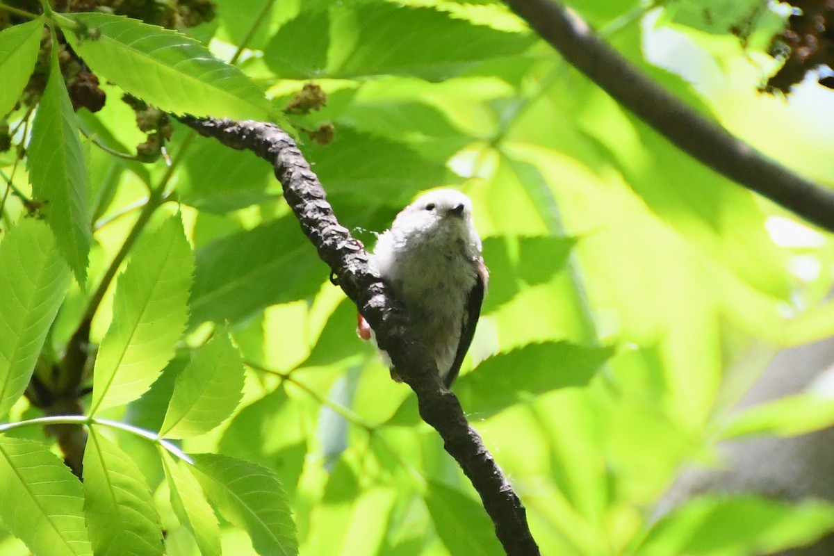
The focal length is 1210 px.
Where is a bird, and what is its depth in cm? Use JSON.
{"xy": [434, 276], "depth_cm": 39.8}
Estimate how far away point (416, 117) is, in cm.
39.0
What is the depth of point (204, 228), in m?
0.39
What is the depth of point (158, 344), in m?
0.29
